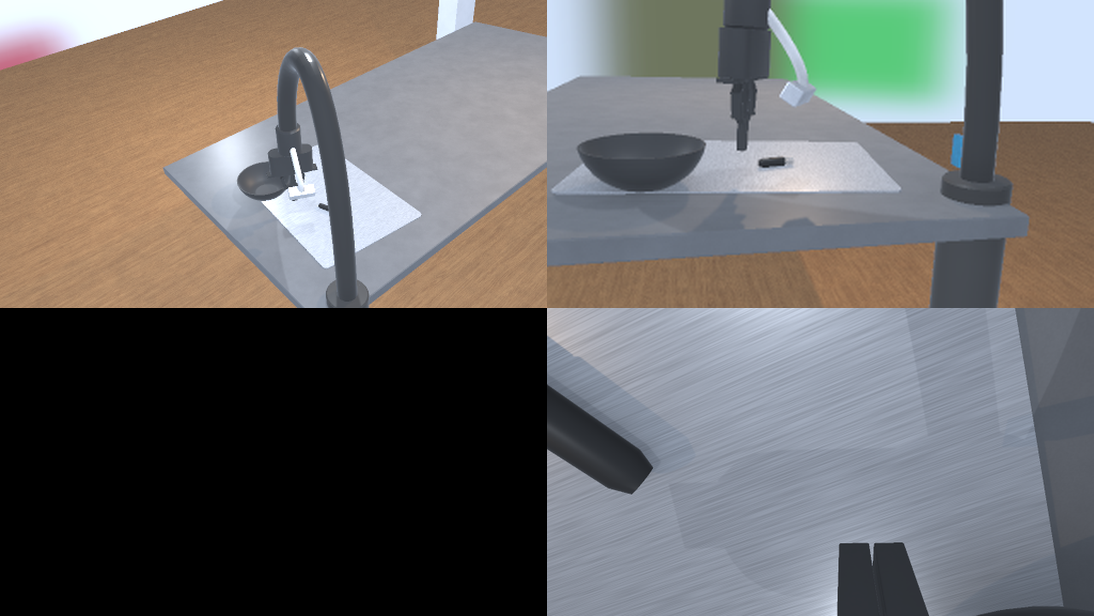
**Let me know the depth of the plug @ column 593, row 446.**
10.8 centimeters

**Say whether the spot at column 809, row 574 is located less than 10 centimeters from the camera that shot this. (Y/N)**
N

**Please tell me the depth of the spot at column 724, row 461 as seen from the camera.**
12.5 centimeters

**Tell me the distance from the viewpoint to the spot at column 808, row 363.**
11.0 centimeters

**From the camera, how far is the spot at column 803, row 451?**
12.4 centimeters

**Estimate how far the plug @ column 593, row 446 lies from the spot at column 808, row 363 in the physical scene.**
6.2 centimeters

**Tell me if the spot at column 623, row 569 is nearer to the camera than 8.8 centimeters. (Y/N)**
N

